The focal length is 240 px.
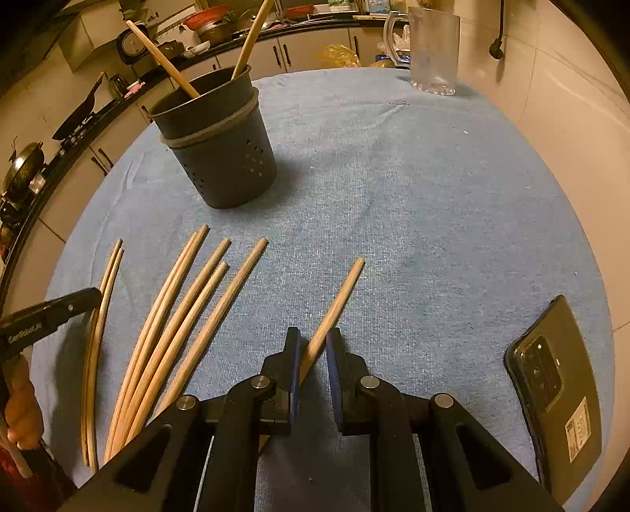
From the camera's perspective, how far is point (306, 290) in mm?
144

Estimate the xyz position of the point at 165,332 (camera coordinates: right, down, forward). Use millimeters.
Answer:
(-97, 40, 139)

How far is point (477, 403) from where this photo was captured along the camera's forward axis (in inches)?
3.69

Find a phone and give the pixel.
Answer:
[559, 378]

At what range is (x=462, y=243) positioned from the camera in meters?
0.140

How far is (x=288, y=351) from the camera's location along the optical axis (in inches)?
3.98

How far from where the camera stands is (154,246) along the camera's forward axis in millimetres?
189

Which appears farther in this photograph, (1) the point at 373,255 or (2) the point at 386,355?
(1) the point at 373,255

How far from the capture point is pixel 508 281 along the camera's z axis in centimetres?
12.1

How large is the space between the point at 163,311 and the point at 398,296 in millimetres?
157

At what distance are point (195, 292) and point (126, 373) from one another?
0.288 ft

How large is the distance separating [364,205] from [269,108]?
23.2 centimetres

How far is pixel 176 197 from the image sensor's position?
0.216 m

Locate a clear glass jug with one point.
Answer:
(433, 51)

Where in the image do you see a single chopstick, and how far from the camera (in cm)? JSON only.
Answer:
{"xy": [343, 295], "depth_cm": 13.8}

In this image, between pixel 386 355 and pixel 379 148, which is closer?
pixel 386 355

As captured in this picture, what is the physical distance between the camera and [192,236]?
0.579 ft

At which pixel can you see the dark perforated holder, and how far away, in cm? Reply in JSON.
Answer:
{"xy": [221, 158], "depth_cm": 14.6}

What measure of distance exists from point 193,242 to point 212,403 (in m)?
0.137

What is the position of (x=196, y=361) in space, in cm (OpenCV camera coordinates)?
(-7.0, 5.5, 13.1)

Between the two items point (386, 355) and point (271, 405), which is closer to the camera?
point (271, 405)
